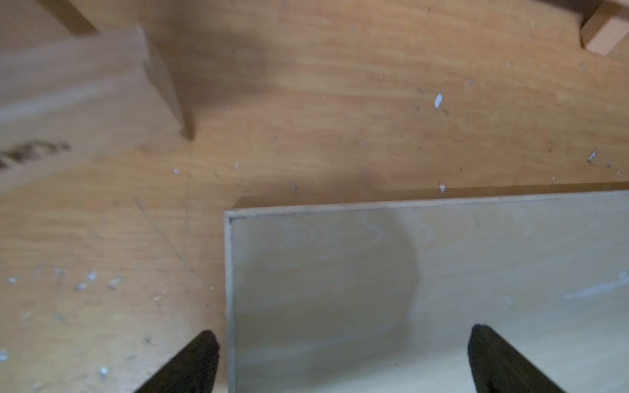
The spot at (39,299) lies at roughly 0.110 meters from the camera.
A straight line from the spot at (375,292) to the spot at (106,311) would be 0.112 meters long.
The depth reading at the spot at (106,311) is 0.113 meters.
